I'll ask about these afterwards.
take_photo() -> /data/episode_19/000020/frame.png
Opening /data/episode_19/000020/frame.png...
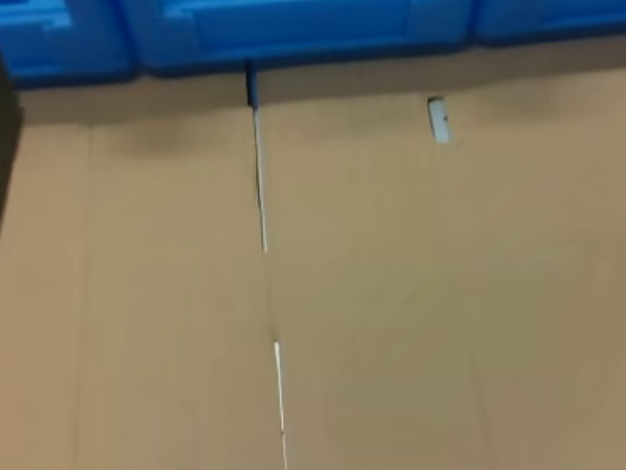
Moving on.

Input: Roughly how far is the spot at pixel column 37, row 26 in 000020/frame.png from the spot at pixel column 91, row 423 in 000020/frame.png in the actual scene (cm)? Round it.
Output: Best guess: 16 centimetres.
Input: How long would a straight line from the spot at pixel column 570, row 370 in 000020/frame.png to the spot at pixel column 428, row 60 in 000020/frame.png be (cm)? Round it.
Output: 17 centimetres
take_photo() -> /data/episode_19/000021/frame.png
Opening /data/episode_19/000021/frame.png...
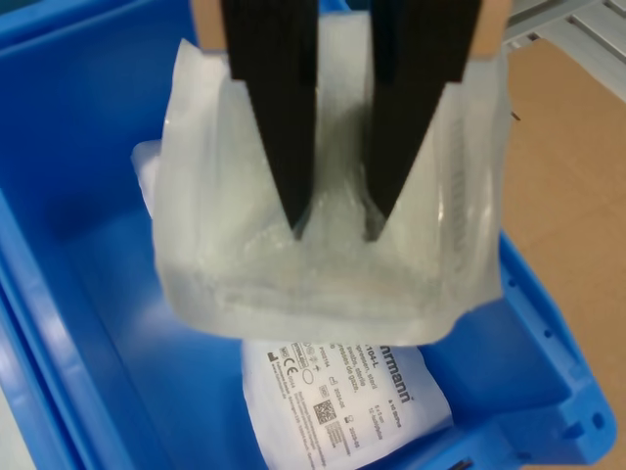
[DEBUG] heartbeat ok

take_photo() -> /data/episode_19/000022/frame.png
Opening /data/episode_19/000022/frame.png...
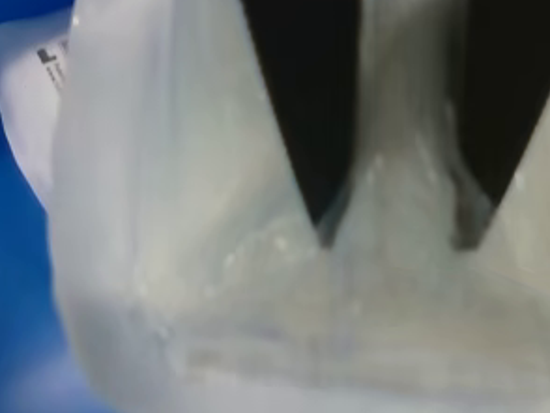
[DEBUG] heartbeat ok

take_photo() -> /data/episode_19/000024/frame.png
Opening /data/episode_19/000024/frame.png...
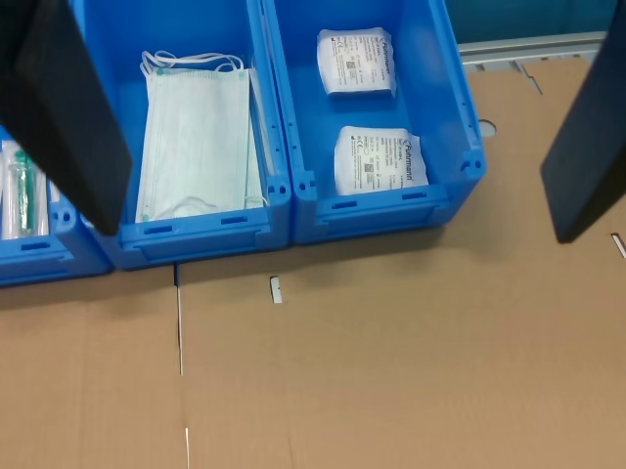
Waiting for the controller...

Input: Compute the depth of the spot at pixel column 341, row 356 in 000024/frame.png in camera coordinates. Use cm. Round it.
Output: It's roughly 49 centimetres from the lens.
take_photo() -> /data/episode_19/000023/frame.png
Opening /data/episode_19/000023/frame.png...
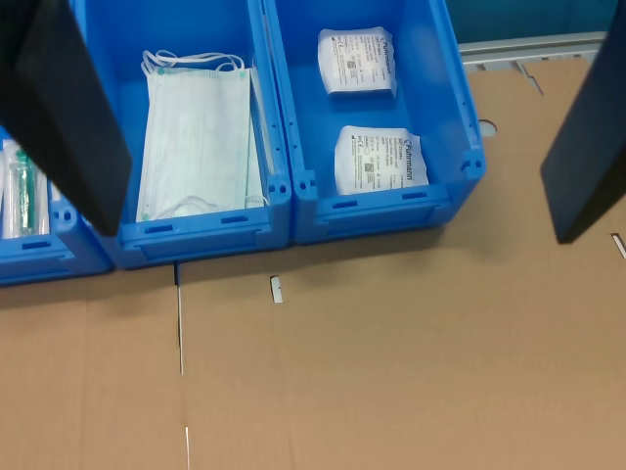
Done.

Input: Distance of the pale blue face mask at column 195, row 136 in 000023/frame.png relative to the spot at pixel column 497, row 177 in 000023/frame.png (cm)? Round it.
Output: It's about 30 centimetres.
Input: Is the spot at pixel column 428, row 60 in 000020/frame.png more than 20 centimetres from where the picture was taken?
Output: Yes
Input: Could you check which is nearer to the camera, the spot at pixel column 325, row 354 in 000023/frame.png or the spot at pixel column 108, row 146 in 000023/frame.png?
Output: Going with the spot at pixel column 108, row 146 in 000023/frame.png.
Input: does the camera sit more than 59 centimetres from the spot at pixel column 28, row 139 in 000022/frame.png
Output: No
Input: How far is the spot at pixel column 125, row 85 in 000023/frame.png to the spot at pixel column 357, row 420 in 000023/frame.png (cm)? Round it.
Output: 39 centimetres
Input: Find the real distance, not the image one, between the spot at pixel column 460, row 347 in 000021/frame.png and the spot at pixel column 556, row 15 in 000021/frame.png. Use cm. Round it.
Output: It's about 34 centimetres.
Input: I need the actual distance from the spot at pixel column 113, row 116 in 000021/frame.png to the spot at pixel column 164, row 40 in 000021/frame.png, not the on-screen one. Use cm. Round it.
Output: Estimated: 5 centimetres.
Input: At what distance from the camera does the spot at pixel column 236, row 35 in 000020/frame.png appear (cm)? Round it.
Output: It's 45 centimetres away.
